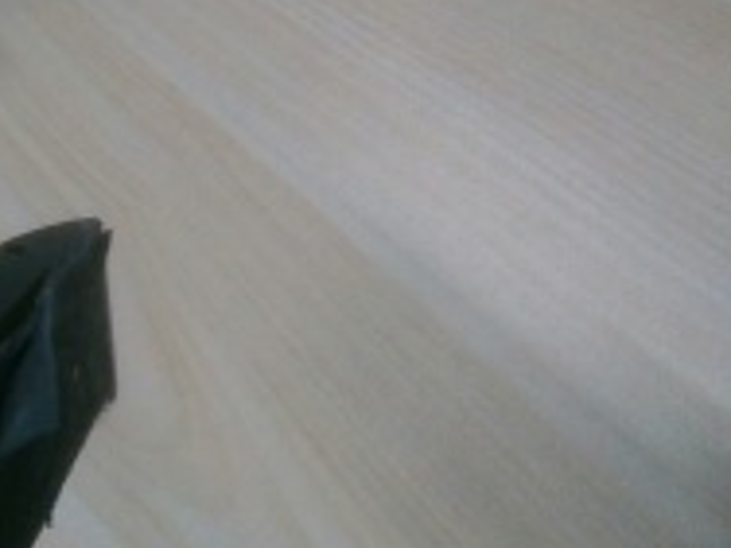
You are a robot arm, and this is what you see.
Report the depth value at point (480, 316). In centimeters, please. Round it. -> 15 centimeters
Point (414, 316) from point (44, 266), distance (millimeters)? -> 78 millimeters
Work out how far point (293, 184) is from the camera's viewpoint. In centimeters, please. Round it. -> 17 centimeters
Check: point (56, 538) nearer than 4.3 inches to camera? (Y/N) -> N
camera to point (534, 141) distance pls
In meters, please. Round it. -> 0.16 meters
